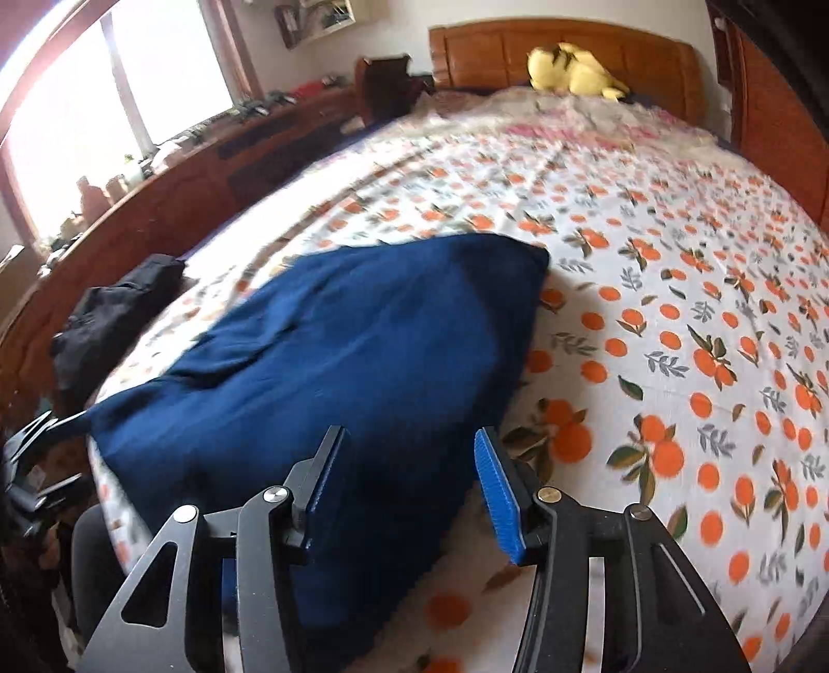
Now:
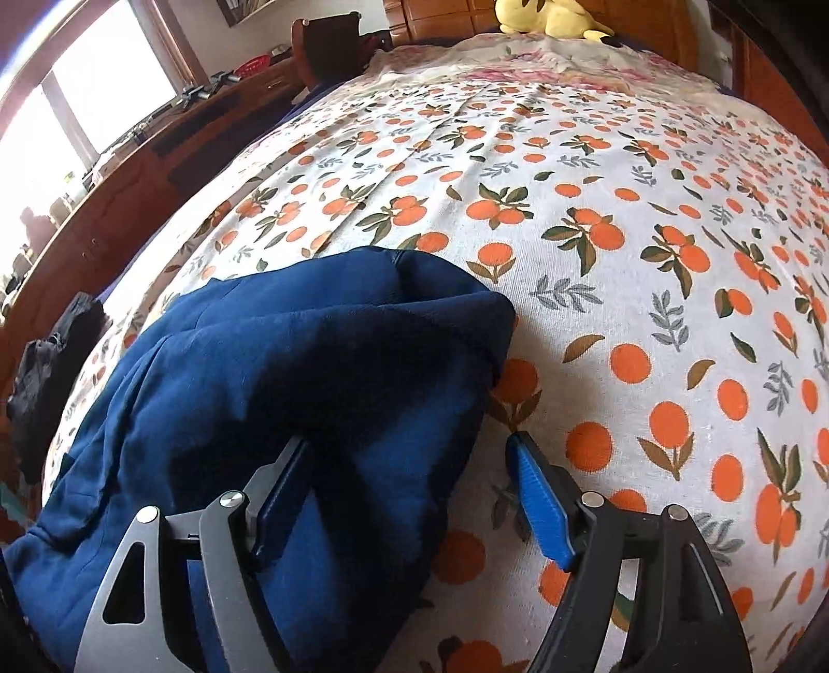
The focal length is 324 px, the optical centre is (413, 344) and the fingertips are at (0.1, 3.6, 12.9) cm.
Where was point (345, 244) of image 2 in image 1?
[447, 233]
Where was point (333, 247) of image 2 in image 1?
[438, 235]
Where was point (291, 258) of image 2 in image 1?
[406, 239]
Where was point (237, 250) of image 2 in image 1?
[351, 233]
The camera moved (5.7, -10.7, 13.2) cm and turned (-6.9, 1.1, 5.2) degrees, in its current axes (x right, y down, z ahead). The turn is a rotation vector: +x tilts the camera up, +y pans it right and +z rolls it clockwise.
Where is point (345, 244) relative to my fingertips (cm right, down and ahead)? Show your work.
Same point in image 1: (447, 233)
Lens distortion: too large to triangulate
Depth by eye: about 21.1 cm
Right of the camera: about -4.6 cm
Down from the camera: about -6.8 cm
From the fingertips = (right, down, depth) - fingertips = (-4.6, -6.8, 21.1) - (0.1, 3.6, 12.9) = (-4.7, -10.4, 8.2) cm
Between the fingers? no
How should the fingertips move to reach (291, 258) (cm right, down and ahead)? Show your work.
Same point in image 1: (406, 239)
Lens distortion: too large to triangulate
Depth by eye: about 22.1 cm
Right of the camera: about -9.0 cm
Down from the camera: about -6.4 cm
From the fingertips = (right, down, depth) - fingertips = (-9.0, -6.4, 22.1) - (0.1, 3.6, 12.9) = (-9.1, -10.0, 9.2) cm
Between the fingers? no
